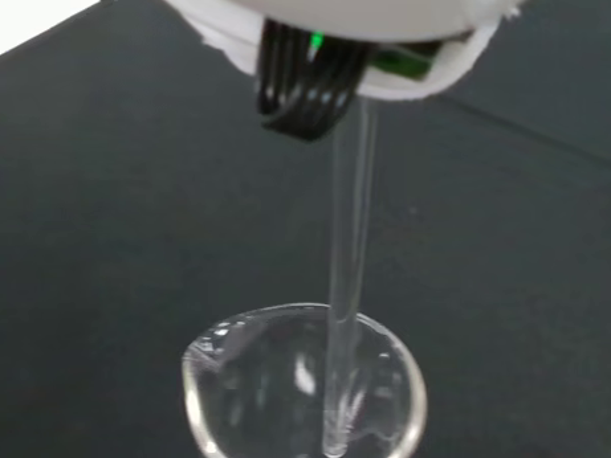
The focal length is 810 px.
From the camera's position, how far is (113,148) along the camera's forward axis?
1.523 feet

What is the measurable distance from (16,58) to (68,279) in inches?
8.32

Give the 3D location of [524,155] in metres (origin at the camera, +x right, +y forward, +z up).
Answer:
(0.121, 0.461, 0.041)

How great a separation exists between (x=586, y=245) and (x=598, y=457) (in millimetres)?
121

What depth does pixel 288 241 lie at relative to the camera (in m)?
0.410

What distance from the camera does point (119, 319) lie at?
372 millimetres

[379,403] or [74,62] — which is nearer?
[379,403]

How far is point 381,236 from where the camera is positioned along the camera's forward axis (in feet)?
1.354

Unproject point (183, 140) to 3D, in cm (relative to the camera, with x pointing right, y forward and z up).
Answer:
(-7.1, 47.0, 5.1)

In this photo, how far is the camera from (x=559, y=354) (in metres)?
0.360

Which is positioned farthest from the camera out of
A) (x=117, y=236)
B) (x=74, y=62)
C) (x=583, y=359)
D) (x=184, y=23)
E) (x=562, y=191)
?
(x=184, y=23)

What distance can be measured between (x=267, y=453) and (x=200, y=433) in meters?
0.069

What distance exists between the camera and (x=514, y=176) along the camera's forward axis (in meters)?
0.447

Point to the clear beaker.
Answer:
(301, 448)

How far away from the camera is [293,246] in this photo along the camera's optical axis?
16.04 inches

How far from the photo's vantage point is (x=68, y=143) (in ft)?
1.536

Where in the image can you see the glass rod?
[347, 282]

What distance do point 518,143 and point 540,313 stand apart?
12.7 cm

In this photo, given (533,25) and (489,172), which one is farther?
(533,25)
